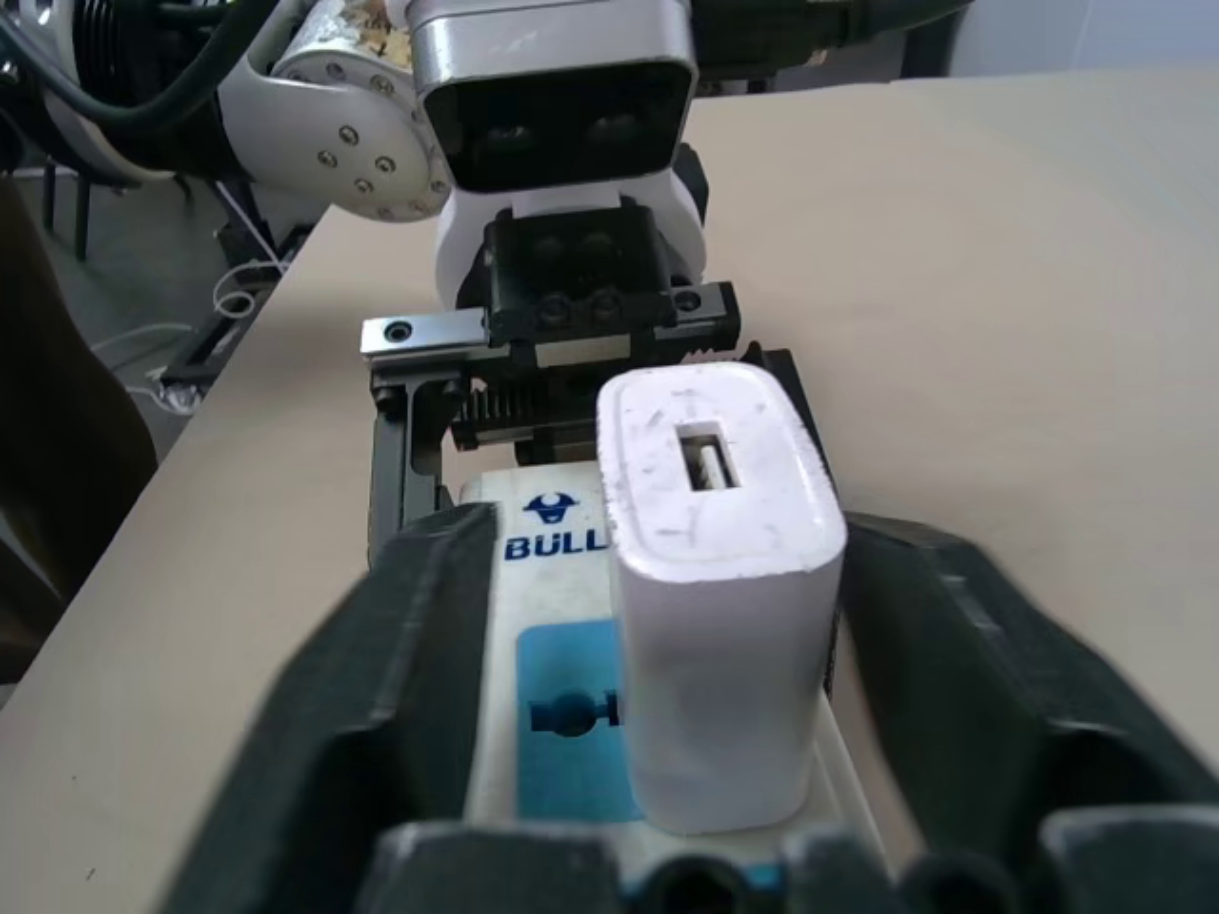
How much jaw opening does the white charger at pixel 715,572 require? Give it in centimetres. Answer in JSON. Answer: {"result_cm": 2.3}
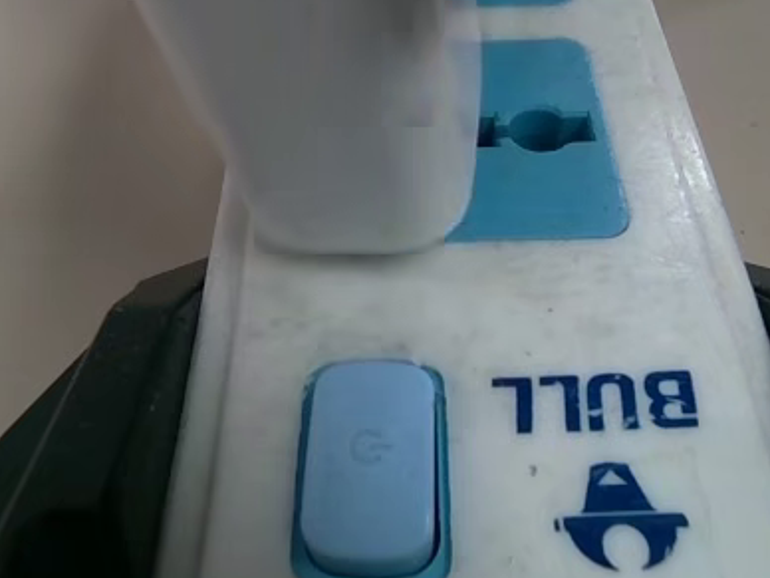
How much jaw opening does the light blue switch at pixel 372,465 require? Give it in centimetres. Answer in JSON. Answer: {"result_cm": 1.1}
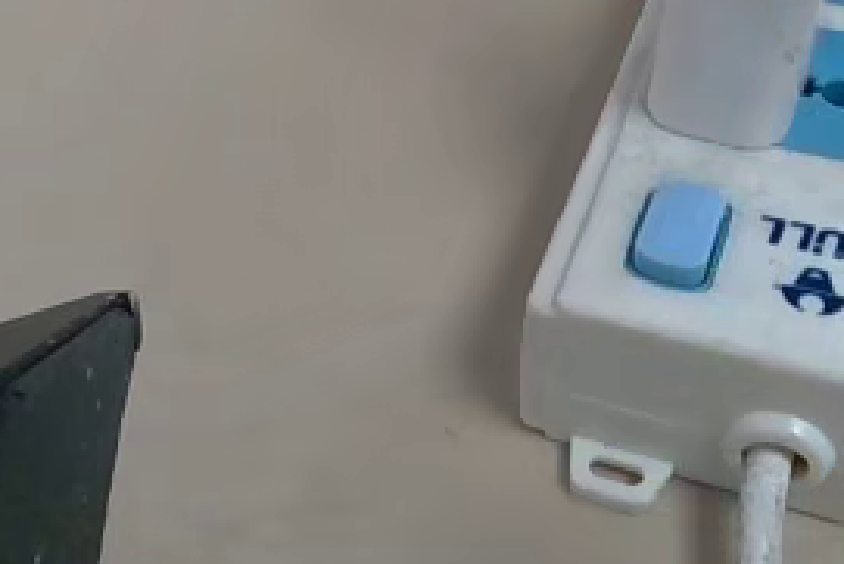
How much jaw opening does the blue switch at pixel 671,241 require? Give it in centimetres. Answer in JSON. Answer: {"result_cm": 1.2}
